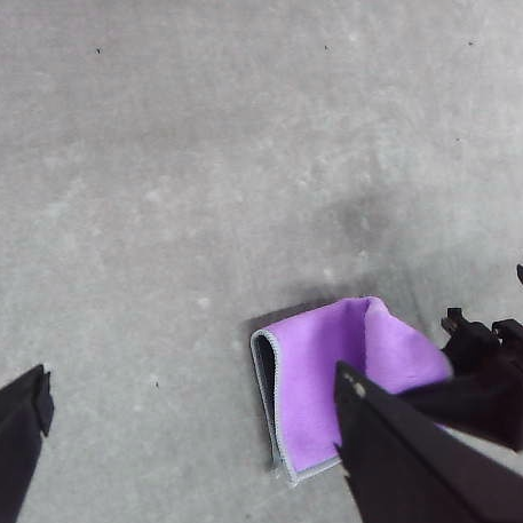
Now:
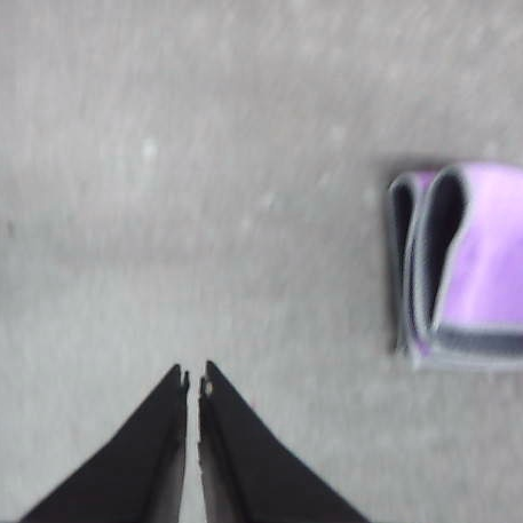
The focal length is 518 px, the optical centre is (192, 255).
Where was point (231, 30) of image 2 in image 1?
[100, 237]
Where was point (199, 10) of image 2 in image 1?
[69, 228]
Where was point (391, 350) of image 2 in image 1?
[269, 468]
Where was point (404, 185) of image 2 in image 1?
[261, 335]
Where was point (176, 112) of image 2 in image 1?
[63, 328]
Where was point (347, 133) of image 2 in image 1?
[211, 296]
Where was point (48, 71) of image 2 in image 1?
out of view
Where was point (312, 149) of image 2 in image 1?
[185, 320]
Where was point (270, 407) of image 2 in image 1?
out of view
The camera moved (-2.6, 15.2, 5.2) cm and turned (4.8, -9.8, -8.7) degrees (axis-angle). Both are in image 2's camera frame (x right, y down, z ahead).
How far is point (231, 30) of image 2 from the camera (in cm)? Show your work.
In image 1: (100, 237)
Lens distortion: small
Corrected for the turn = (100, 237) rotated by (-4.8, 9.8, 8.7) degrees = (190, 273)
Disparity in y = 273 − 30 = 243 px
Pixels from centre = 273 − 255 = 18 px
Depth = (focal length × move down − pixels from centre × move ahead) ÷ disparity = (518 × 15.2 − 18 × 5.2) ÷ 243 = (7873.6 − 93.6) ÷ 243 = 7780 ÷ 243 = 32.0 cm
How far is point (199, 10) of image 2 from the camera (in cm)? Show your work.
In image 1: (69, 228)
Lens distortion: small
Corrected for the turn = (69, 228) rotated by (-4.8, 9.8, 8.7) degrees = (162, 260)
Disparity in y = 260 − 10 = 250 px
Pixels from centre = 260 − 255 = 5 px
Depth = (focal length × move down − pixels from centre × move ahead) ÷ disparity = (518 × 15.2 − 5 × 5.2) ÷ 250 = (7873.6 − 26) ÷ 250 = 7847.6 ÷ 250 = 31.4 cm
